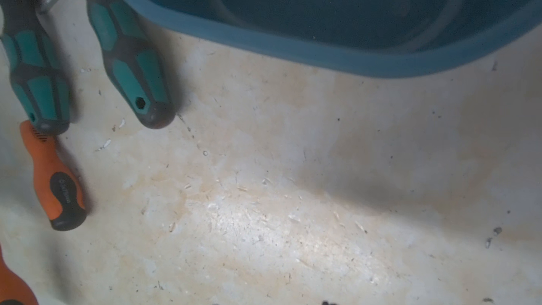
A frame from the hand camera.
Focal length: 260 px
Question: Please, the length of the orange-handled screwdriver at (x=59, y=192)? Answer in a sentence.
Answer: In real life, the orange-handled screwdriver at (x=59, y=192) is about 85 millimetres long.

